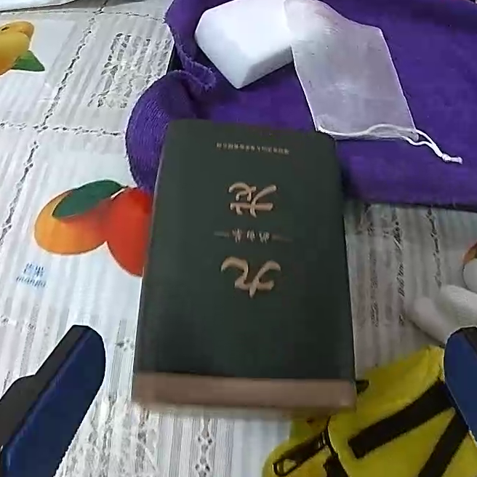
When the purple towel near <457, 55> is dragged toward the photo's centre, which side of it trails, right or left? right
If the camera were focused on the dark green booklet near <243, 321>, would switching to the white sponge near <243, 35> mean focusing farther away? yes
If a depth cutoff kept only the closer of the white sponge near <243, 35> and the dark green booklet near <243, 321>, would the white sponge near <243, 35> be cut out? yes
